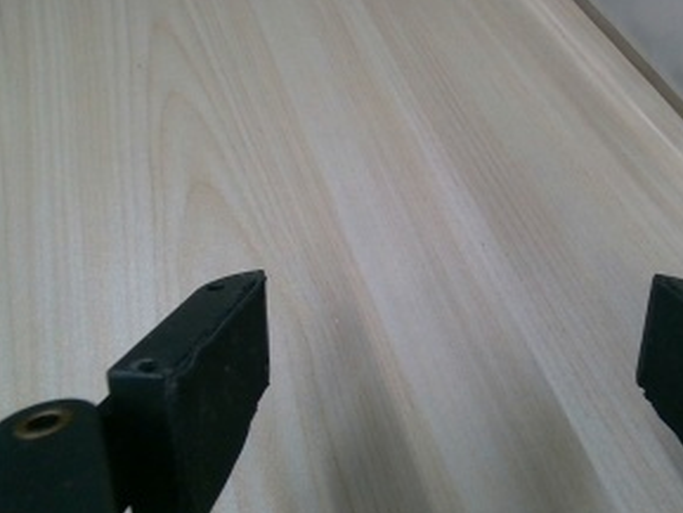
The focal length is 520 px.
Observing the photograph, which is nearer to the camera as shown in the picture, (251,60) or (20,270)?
(20,270)

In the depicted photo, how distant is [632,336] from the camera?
12.6cm

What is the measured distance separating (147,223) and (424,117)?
95 mm

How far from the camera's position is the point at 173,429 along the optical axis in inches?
2.59

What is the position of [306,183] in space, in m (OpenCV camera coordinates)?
(-0.011, -0.023, 0.165)

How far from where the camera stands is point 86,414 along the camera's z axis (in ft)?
0.21

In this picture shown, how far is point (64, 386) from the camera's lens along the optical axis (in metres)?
0.14

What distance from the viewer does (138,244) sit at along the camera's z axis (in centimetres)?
16.2

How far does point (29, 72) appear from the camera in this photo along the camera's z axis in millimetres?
207

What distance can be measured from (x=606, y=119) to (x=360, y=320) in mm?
106

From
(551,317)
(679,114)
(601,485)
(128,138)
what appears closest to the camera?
(601,485)

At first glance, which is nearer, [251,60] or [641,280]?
[641,280]

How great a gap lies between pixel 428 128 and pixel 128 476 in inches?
5.33

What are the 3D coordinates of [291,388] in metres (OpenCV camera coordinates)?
(-0.012, 0.034, 0.133)

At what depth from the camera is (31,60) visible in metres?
0.21

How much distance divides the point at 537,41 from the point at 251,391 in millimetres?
165

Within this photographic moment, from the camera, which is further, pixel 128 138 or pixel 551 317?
pixel 128 138

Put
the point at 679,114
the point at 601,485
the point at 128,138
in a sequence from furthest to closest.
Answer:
the point at 128,138 > the point at 679,114 > the point at 601,485

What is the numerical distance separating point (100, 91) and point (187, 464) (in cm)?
16.9

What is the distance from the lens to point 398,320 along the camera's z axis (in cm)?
13.8

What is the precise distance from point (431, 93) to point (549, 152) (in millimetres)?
46

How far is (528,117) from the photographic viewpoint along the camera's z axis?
0.547 feet

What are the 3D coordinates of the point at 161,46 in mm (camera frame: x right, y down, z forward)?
(-68, -80, 206)
